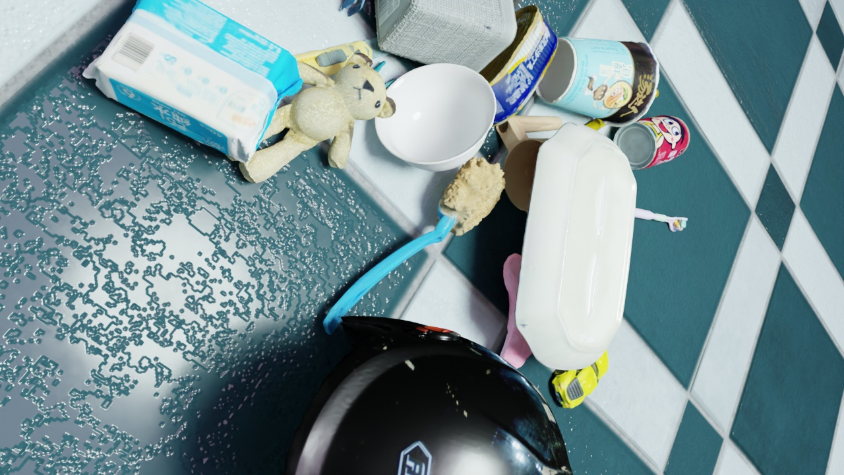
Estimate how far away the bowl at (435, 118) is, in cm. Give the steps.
Edge pixels: (374, 119), (494, 118)
Actual span: about 12.0 cm
Span in pixels = sqrt((494 - 374)^2 + (119 - 118)^2) = 120 px
Focal length: about 610 px
Depth = focal length * actual span / span in pixels = 610 * 12.0 / 120 = 61.0 cm
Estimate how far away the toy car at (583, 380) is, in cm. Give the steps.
Edge pixels: (551, 390), (608, 367)
Actual span: about 7.7 cm
Span in pixels = sqrt((608 - 551)^2 + (390 - 367)^2) = 61 px
Depth = focal length * actual span / span in pixels = 610 * 7.7 / 61 = 77.0 cm
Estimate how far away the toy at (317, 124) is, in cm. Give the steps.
Edge pixels: (366, 55), (248, 181)
Actual span: about 15.2 cm
Span in pixels = sqrt((366 - 248)^2 + (181 - 55)^2) = 173 px
Depth = focal length * actual span / span in pixels = 610 * 15.2 / 173 = 53.6 cm
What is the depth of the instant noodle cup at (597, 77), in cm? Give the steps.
Edge pixels: (539, 83), (658, 83)
Actual span: about 14.6 cm
Span in pixels = 658 - 539 = 119 px
Depth = focal length * actual span / span in pixels = 610 * 14.6 / 119 = 74.8 cm
